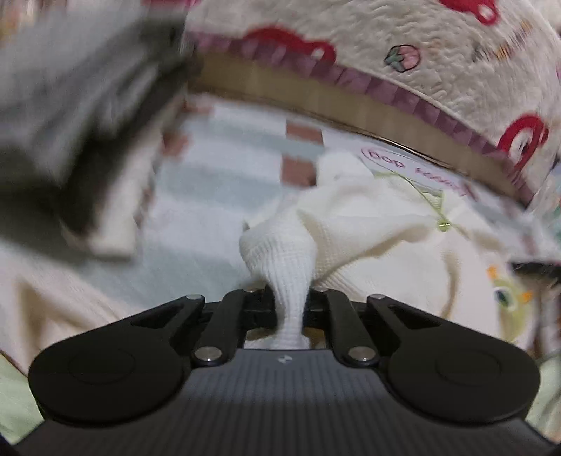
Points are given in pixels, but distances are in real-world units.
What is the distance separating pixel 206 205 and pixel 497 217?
2.139 feet

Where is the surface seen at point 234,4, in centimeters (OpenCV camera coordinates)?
(-9.0, -40.9, 34.9)

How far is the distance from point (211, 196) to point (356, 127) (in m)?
0.40

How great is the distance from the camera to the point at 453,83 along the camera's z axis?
1.360ft

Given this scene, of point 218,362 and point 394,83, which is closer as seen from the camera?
point 218,362

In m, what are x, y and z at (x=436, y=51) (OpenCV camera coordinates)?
(0.315, -0.358, 0.378)

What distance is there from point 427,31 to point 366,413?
595mm

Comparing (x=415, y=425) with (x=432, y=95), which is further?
(x=432, y=95)

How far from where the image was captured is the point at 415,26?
354 millimetres

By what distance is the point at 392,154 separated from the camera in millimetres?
507

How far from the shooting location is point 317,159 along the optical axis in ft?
1.30

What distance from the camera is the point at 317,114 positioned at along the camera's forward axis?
0.52 metres

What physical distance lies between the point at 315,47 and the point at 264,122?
18.8 cm

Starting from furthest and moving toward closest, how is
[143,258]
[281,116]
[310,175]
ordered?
1. [281,116]
2. [310,175]
3. [143,258]

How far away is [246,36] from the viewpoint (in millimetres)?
401

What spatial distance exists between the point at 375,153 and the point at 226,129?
0.944 feet

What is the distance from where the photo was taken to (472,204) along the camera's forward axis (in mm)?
483

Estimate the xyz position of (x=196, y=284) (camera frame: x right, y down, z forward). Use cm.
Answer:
(-6.8, 4.6, 20.0)

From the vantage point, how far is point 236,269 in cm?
21.9

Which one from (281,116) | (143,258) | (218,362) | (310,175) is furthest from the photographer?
(281,116)

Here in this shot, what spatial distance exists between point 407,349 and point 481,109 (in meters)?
0.65

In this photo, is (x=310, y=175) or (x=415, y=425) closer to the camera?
(x=415, y=425)

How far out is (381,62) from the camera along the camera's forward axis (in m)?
0.42
